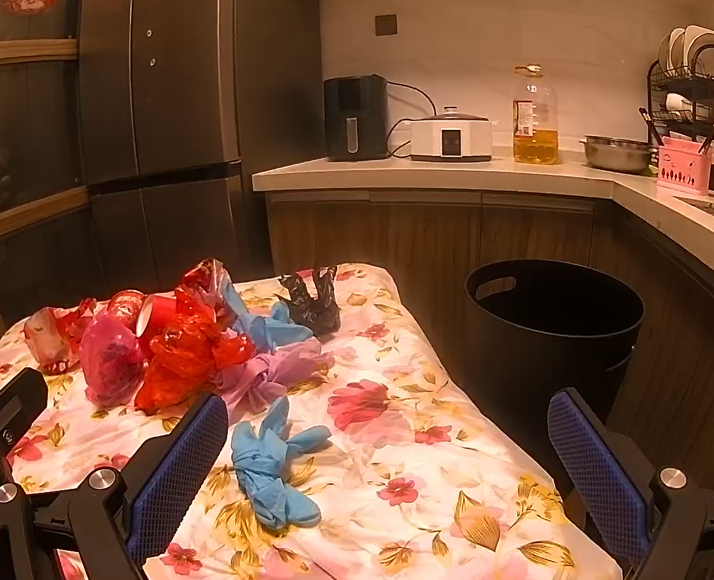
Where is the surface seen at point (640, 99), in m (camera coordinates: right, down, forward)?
(1.062, -0.730, 1.072)

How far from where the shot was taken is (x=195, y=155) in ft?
3.166

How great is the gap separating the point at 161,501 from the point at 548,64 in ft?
5.180

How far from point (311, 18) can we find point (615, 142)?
3.905 ft

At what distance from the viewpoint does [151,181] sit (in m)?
1.048

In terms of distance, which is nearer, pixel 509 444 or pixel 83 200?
pixel 509 444

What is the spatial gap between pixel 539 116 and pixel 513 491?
3.818ft

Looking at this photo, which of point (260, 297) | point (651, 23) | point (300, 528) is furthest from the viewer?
point (651, 23)

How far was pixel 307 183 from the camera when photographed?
1033 millimetres

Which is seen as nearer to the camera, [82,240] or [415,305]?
[415,305]

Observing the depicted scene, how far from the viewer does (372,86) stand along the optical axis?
1210 mm

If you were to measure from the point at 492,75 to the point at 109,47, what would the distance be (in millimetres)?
1361

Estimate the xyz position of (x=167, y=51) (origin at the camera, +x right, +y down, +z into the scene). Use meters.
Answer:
(-0.550, -0.664, 0.866)

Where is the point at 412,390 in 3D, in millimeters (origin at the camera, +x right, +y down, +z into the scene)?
(56, 103, 391)

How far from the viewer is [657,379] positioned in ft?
1.734

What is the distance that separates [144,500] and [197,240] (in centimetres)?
110.7

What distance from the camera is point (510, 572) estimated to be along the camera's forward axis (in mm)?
200

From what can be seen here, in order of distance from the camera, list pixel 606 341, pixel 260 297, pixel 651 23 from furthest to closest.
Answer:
pixel 651 23, pixel 260 297, pixel 606 341

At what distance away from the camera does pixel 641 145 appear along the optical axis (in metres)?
0.955

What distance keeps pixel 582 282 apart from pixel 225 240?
34.96 inches

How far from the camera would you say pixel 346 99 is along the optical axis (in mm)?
1213

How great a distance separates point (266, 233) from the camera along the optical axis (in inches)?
45.88

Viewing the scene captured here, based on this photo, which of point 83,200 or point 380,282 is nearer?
point 380,282
